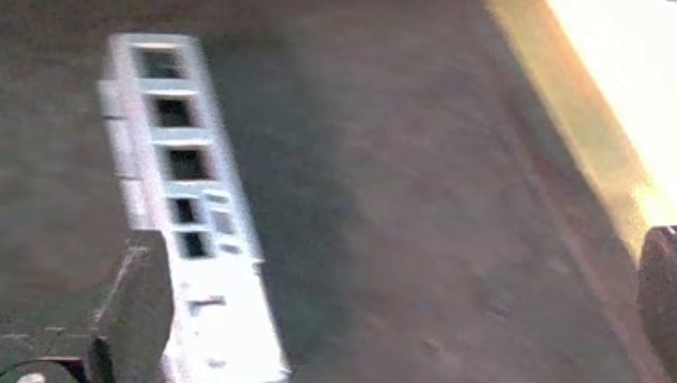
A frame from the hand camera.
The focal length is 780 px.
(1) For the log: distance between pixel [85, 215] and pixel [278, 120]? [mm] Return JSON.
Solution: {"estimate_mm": 82}
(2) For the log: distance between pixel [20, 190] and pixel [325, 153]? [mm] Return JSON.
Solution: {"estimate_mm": 110}
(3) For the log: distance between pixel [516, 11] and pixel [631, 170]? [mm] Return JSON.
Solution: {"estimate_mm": 94}
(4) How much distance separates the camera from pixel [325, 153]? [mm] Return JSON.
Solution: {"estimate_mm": 301}
